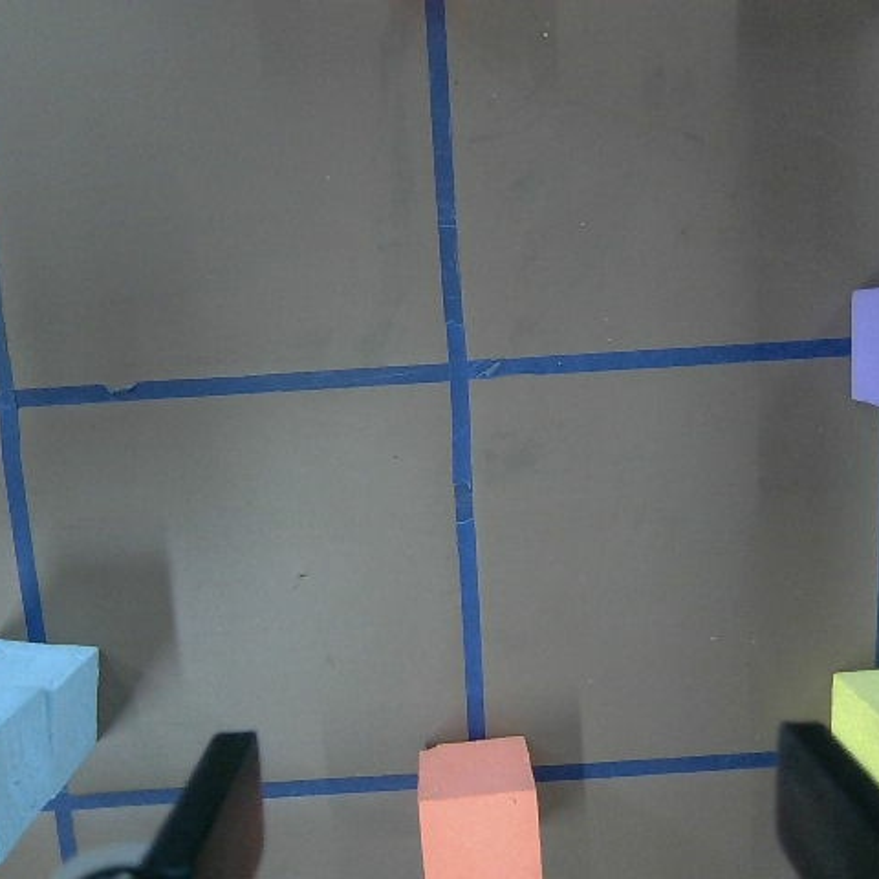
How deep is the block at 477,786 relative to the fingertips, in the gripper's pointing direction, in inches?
I'd say 10.8 in.
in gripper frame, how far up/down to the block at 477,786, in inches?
You'd move 6.2 in down.
